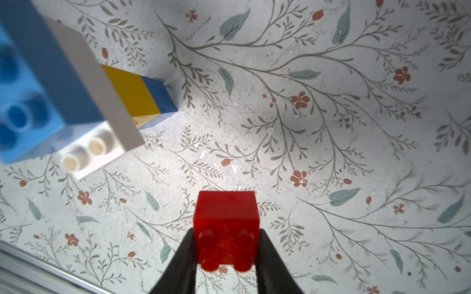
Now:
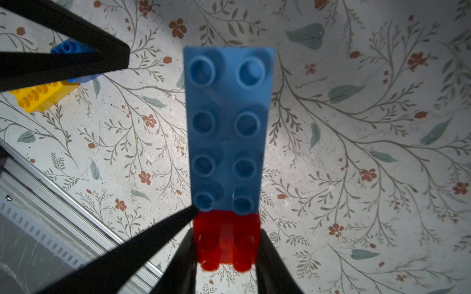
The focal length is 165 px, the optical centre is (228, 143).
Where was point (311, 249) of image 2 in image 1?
[285, 213]
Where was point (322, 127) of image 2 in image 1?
[230, 69]
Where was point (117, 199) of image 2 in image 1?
[66, 234]
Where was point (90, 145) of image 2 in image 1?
[21, 184]
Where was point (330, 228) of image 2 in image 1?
[292, 178]
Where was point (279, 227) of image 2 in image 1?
hidden
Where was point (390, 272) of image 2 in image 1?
[383, 207]
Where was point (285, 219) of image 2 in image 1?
[241, 187]
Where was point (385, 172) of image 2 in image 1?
[315, 90]
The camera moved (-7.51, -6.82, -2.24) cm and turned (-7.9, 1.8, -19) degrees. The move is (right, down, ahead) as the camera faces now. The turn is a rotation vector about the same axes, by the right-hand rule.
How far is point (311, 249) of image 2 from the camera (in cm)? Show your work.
Same point in image 1: (285, 213)
Lens distortion: small, but non-square pixels can throw off triangulation
Depth ≈ 21.9 cm
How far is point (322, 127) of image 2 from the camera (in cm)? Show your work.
Same point in image 1: (230, 69)
Lens distortion: small, but non-square pixels can throw off triangulation
Depth ≈ 17.1 cm
